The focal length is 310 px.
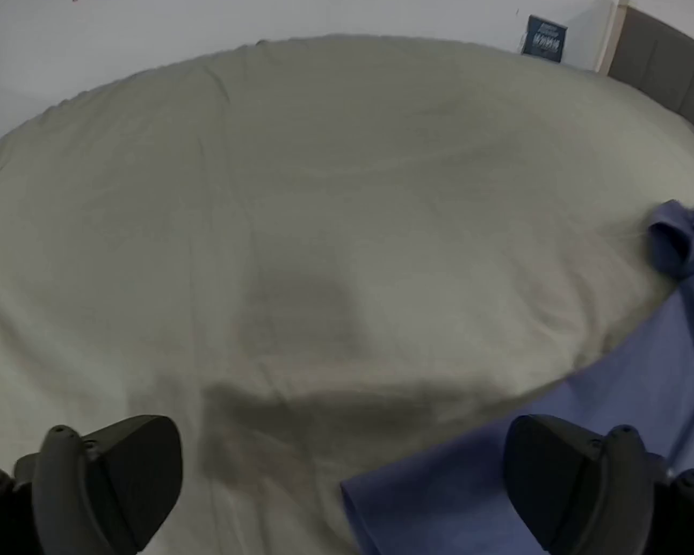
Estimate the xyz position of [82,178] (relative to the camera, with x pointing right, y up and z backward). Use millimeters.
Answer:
(-232, 86, -192)

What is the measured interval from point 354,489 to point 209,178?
18.8 cm

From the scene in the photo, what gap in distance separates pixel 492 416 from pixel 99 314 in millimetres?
180

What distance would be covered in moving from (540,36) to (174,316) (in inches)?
44.64

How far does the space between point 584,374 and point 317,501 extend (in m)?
0.118

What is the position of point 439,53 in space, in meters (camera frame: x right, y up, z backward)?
(0.163, 0.393, -0.427)

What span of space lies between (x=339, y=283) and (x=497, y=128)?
22.1cm

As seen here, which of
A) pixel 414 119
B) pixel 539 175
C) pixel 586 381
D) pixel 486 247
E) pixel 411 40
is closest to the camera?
pixel 586 381

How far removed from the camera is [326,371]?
108 mm

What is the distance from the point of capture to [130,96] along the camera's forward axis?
12.89 inches

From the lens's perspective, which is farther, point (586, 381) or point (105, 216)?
point (105, 216)

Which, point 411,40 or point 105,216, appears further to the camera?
point 411,40

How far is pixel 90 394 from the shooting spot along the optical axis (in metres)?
0.094

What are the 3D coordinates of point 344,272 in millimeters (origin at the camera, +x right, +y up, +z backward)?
(-1, 2, -135)

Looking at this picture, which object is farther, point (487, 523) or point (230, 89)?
point (230, 89)

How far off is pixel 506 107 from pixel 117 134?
0.425 m

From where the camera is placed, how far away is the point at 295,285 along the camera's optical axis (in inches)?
5.14

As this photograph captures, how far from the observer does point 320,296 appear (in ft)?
0.419

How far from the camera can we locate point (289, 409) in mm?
99

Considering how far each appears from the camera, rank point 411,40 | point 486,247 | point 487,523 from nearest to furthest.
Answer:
point 487,523 → point 486,247 → point 411,40

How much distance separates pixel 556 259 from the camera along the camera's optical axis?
14.2cm

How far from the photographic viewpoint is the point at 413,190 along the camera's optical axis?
6.77 inches

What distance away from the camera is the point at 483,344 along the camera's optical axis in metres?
0.114
